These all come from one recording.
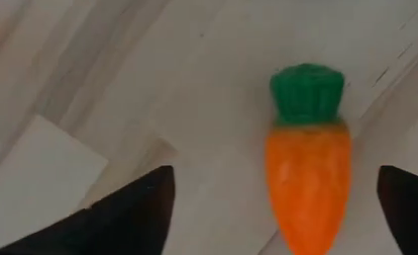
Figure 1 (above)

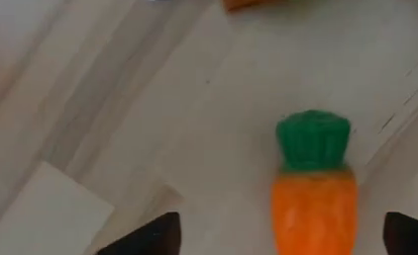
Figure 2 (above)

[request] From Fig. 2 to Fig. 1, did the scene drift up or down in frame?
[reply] up
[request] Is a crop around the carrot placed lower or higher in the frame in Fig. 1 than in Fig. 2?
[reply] higher
